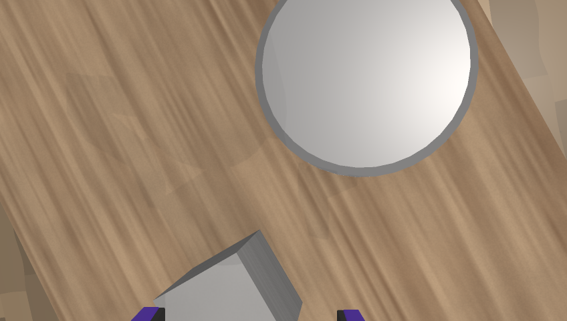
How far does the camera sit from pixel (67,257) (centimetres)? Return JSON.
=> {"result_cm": 21.1}
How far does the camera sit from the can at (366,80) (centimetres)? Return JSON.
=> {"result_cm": 14.7}
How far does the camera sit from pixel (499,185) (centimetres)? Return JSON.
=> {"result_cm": 17.4}
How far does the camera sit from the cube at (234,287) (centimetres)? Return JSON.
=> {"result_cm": 15.3}
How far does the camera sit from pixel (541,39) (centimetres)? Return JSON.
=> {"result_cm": 16.9}
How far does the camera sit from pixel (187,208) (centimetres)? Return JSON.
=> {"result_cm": 19.8}
